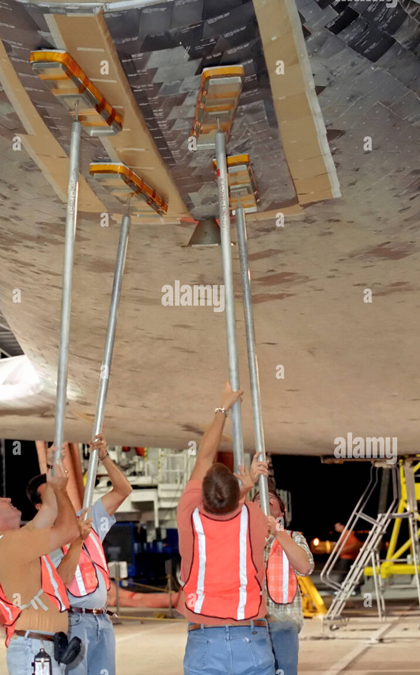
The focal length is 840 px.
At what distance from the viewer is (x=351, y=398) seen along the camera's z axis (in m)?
7.24

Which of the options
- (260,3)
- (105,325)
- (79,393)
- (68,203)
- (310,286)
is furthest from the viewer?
(79,393)

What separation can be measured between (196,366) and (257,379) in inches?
113

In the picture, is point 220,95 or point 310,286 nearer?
point 220,95

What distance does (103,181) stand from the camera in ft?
13.3

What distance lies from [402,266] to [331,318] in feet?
2.82

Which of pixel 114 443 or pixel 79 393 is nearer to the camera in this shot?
pixel 79 393

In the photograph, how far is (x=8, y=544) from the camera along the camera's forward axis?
343 cm

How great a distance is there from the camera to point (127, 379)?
7626 mm

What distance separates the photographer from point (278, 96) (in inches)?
138

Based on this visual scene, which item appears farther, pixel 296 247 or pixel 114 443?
pixel 114 443

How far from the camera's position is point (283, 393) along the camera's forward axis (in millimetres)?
7403

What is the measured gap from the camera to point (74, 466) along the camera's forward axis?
1436 cm

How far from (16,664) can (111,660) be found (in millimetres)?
1057

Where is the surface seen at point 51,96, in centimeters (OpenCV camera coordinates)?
(-69, -104, 362)

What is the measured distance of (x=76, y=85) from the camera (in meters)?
3.35

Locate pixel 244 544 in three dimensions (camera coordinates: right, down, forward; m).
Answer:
(0.15, 0.88, 3.57)

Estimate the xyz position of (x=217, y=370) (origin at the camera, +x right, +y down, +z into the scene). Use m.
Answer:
(0.06, 0.27, 7.00)

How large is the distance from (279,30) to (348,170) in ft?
3.16

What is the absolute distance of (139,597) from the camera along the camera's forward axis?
16765 millimetres

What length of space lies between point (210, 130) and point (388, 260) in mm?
1597

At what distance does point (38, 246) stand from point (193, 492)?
2.13 metres

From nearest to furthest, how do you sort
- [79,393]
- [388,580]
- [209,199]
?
[209,199]
[79,393]
[388,580]
